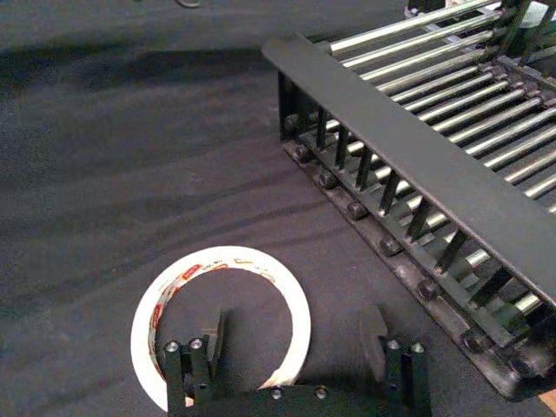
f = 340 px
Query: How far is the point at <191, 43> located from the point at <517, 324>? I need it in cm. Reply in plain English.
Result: Somewhere around 41.7 cm.
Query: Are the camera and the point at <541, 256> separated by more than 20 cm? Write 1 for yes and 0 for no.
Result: 0
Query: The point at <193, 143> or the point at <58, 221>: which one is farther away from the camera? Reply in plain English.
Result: The point at <193, 143> is more distant.
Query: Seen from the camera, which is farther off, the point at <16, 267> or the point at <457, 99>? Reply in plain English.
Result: The point at <457, 99> lies farther out.
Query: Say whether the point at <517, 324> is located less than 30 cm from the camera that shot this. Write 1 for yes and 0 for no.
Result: 1
